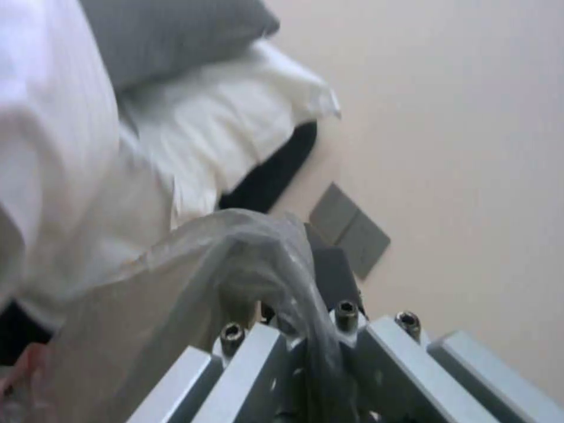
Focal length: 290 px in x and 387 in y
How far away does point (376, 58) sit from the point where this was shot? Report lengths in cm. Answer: 75 centimeters.
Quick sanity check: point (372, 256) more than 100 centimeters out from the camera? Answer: No.
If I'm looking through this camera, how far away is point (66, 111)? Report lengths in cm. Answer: 25 centimeters.
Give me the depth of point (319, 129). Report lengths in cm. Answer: 76 centimeters.
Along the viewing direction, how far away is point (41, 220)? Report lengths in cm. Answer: 26 centimeters.
